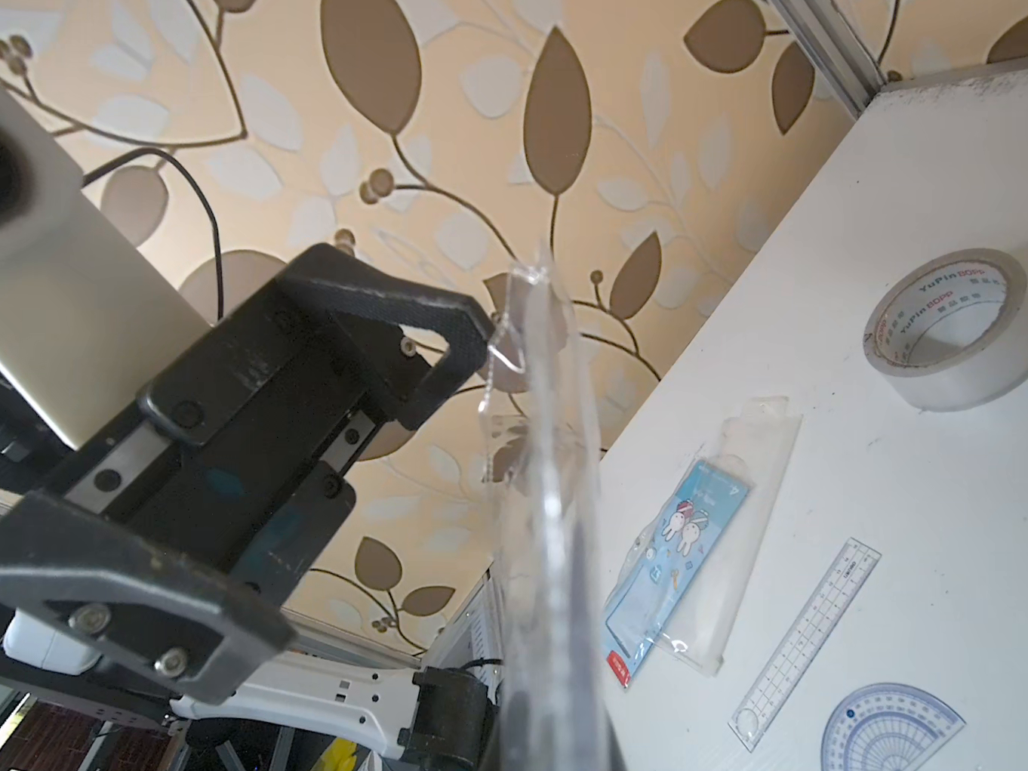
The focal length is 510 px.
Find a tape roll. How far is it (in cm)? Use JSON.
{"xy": [949, 330], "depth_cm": 38.3}
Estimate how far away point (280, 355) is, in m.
0.18
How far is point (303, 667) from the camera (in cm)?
46.5
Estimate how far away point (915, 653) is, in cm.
30.9
